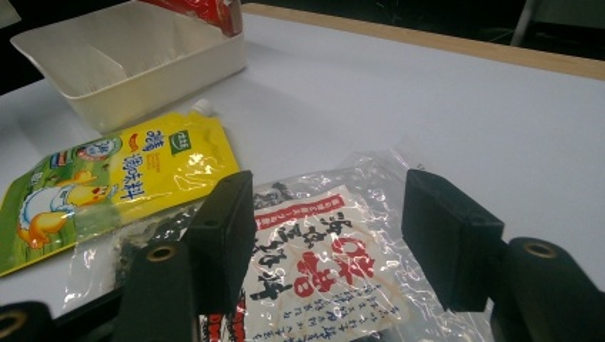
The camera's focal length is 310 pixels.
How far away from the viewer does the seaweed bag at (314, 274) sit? ~18.0 centimeters
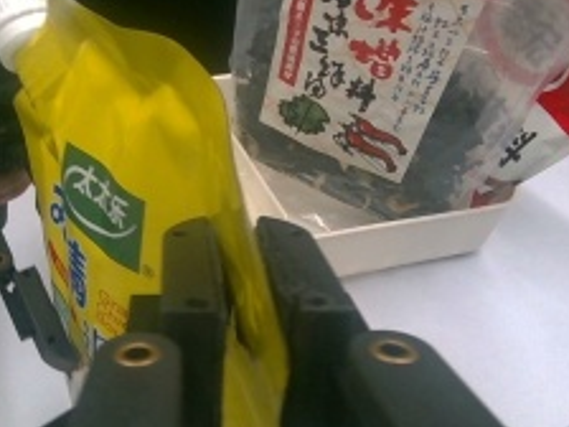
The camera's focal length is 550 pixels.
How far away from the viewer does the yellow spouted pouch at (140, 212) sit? ~12.2 centimeters
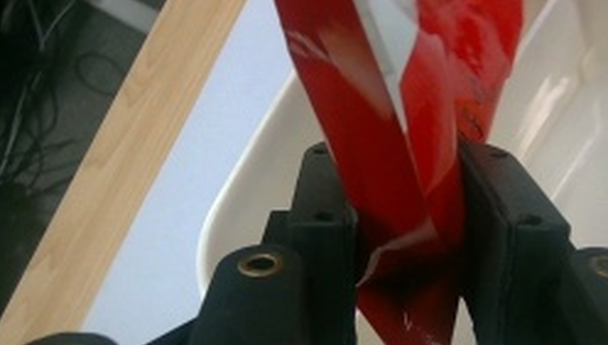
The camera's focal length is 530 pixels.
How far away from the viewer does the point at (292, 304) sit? ~7.1 centimeters
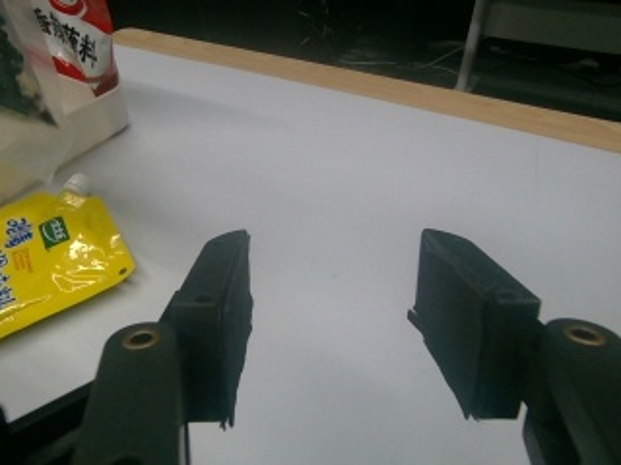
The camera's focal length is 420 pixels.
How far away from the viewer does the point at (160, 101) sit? ~50.3 centimeters
